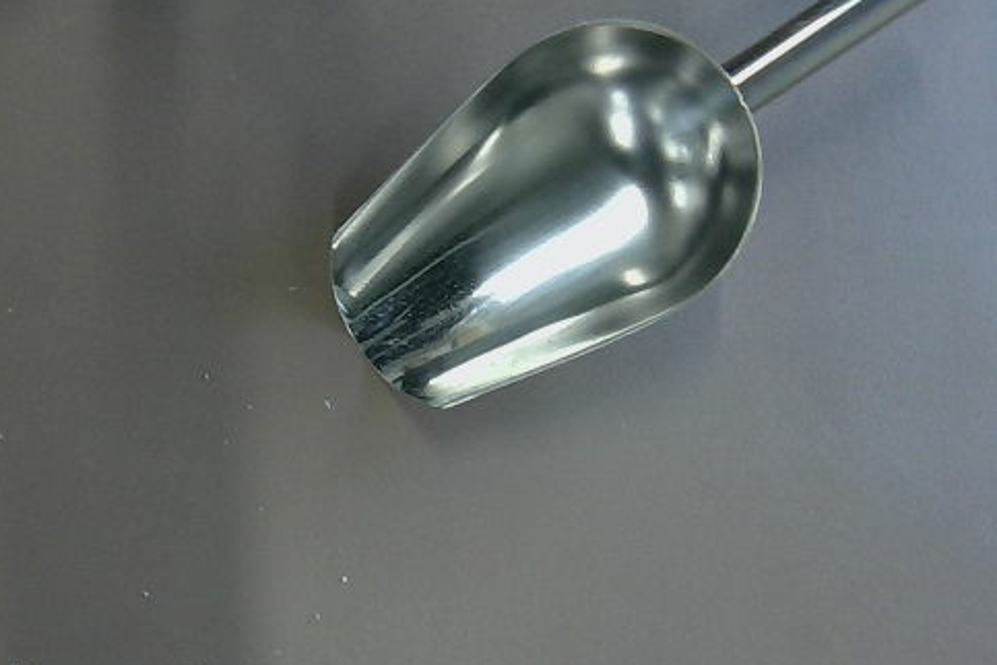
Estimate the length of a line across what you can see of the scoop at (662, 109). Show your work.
Real size ≈ 8.1 cm
Endpoints: (600, 21), (747, 231)
Size in the image = √((747 − 600)² + (231 − 21)²) = 256 px
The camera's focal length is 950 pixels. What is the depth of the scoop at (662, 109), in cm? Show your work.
Depth = focal length × real size ÷ size in the image = 950 × 8.1 ÷ 256 = 30.1 cm
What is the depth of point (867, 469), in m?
0.35
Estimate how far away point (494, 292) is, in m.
0.32
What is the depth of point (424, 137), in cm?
34.2
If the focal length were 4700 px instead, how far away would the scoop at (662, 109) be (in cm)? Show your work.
Depth = focal length × real size ÷ size in the image = 4700 × 8.1 ÷ 256 = 148.7 cm
